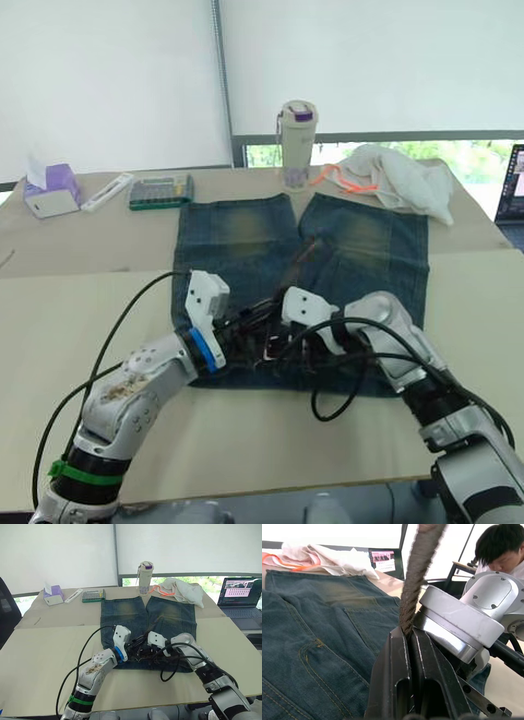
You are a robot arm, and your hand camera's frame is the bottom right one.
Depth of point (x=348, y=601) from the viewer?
roughly 36.8 cm

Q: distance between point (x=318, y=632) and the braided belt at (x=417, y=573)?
roughly 22.0 cm

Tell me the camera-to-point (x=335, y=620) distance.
roughly 28.6 cm

